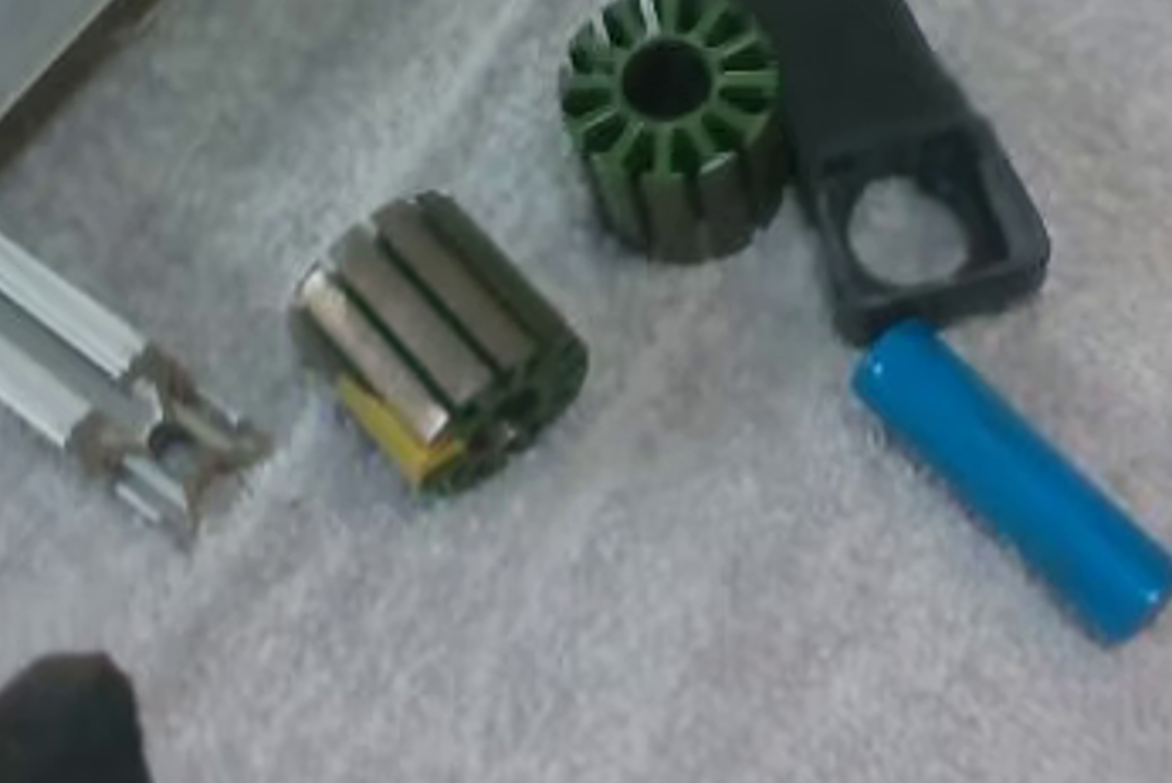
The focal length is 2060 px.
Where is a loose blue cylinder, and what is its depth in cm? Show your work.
Location: (1014, 476)
Endpoints: (868, 346), (1154, 616)
Span in the image = √((1154 − 868)² + (616 − 346)²) = 393 px
Physical span ≈ 6.6 cm
Distance from the camera = focal length × physical span ÷ span in the image = 2060 × 6.6 ÷ 393 = 34.6 cm
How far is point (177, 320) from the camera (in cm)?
41.0
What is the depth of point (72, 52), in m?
0.440
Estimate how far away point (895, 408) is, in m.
0.368
